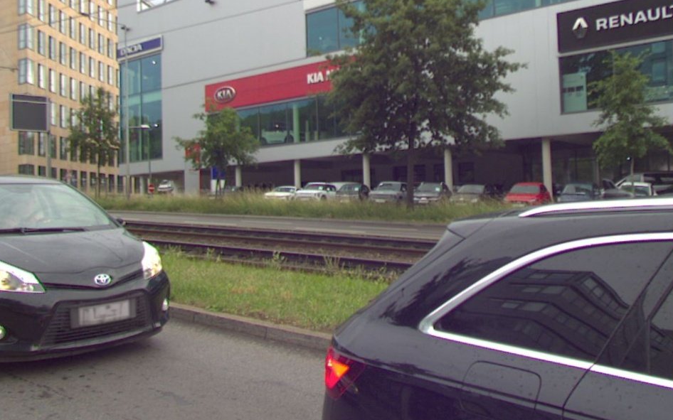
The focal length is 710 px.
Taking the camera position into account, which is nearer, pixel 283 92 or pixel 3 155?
pixel 283 92

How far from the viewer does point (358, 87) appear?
1122 inches

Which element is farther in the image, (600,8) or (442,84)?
(600,8)

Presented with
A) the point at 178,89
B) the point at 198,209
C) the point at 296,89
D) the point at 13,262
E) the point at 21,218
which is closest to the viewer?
the point at 13,262

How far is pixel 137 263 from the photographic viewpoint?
6.08m

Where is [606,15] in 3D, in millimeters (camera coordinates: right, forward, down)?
(13241, 33915, -9278)

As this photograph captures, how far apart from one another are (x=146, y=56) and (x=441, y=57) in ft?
124

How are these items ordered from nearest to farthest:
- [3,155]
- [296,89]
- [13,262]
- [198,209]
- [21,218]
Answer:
[13,262] → [21,218] → [198,209] → [296,89] → [3,155]

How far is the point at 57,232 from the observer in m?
6.05

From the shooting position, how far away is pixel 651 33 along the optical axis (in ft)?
107

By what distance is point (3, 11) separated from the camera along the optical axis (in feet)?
240

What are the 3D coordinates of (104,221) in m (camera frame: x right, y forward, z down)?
(-2.16, 6.68, 0.10)

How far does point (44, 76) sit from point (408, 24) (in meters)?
59.2

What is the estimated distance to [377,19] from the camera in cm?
3067

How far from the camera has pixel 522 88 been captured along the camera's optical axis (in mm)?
37108

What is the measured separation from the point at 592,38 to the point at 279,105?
72.1ft

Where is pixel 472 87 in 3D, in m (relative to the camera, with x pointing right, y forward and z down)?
(5.43, 27.96, -4.74)

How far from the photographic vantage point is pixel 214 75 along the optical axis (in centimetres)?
5340

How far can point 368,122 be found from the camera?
28801 mm

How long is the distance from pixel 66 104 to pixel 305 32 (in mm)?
42891

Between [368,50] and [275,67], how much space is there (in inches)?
827

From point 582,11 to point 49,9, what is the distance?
60.8m

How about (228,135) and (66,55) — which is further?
(66,55)
